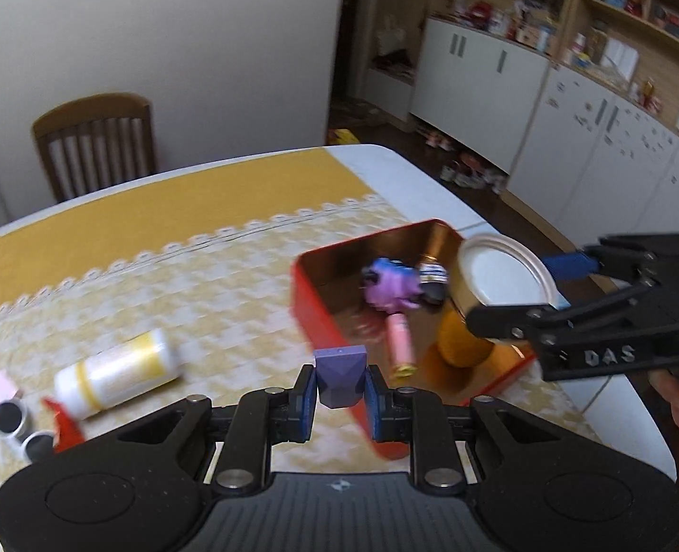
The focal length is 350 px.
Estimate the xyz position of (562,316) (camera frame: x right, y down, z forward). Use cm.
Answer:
(9.5, 1.6, 12.9)

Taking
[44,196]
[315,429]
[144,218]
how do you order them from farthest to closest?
[44,196]
[144,218]
[315,429]

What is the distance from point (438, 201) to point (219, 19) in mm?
930

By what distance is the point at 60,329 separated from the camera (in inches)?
11.26

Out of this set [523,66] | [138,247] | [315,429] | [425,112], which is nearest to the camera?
[315,429]

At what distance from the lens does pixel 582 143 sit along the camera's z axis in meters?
1.448

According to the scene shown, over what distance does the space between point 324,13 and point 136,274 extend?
1151 mm

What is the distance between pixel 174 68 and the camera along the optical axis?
89.5 cm

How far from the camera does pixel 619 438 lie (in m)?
0.269

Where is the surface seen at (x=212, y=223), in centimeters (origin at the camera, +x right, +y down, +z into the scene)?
(-15.8, -6.7, 42.4)

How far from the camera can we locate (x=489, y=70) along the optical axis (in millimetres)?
1764

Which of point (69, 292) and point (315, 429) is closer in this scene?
point (315, 429)

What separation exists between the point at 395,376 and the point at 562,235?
6.328ft

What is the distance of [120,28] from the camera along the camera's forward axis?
2.303 feet

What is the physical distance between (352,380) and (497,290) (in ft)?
0.358

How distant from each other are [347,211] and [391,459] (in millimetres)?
320

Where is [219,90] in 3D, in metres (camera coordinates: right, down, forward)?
(-0.403, -0.627, 1.033)

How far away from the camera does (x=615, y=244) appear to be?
0.600 feet

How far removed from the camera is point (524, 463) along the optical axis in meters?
0.058

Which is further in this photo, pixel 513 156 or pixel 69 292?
pixel 513 156

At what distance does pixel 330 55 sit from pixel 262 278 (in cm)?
113.6

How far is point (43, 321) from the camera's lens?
287 mm

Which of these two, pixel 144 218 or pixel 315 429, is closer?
pixel 315 429
